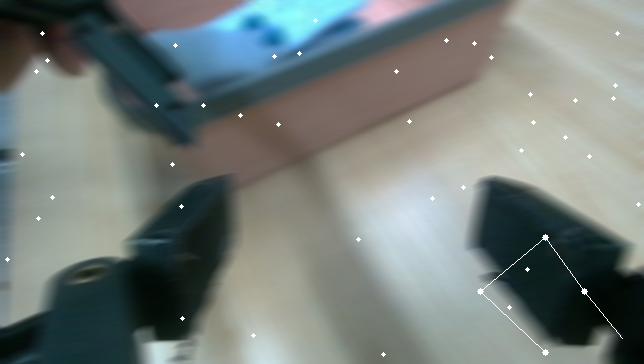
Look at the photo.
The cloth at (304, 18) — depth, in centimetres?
20.4 centimeters
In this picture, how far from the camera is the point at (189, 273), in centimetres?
6.6 centimeters
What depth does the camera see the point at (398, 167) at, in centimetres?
22.6 centimeters
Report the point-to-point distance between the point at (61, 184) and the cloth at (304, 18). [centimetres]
21.8 centimeters
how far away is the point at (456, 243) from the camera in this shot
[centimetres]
19.4 centimeters
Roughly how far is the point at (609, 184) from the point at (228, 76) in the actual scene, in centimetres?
24.0 centimeters
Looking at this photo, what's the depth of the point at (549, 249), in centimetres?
6.7 centimeters
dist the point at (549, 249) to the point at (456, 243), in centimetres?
13.3 centimeters
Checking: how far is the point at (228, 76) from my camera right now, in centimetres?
18.5 centimeters
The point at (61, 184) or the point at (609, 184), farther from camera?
The point at (61, 184)
